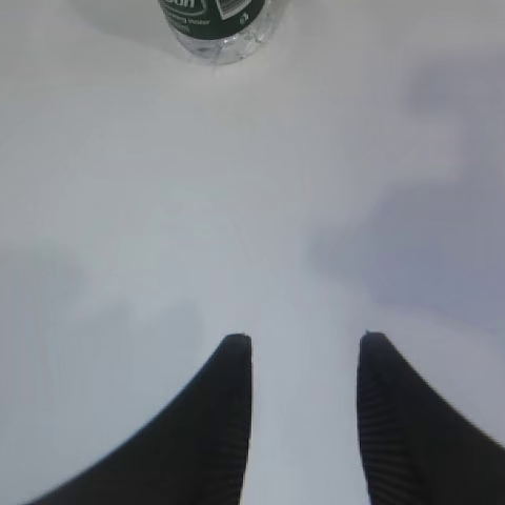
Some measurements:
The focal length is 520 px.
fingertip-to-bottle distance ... 0.21 metres.
